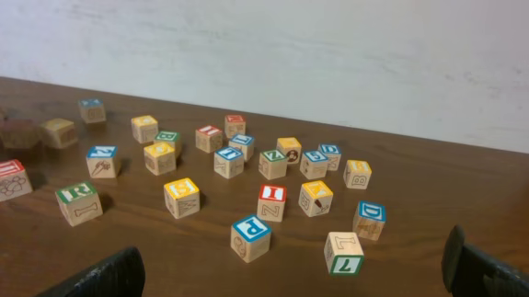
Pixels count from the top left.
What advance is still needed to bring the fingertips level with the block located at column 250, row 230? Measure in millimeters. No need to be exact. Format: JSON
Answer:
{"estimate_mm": 168}
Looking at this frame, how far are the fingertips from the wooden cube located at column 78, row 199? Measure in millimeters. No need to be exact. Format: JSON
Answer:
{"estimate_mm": 293}
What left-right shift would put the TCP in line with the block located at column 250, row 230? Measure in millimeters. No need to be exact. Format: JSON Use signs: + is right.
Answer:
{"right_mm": -41}
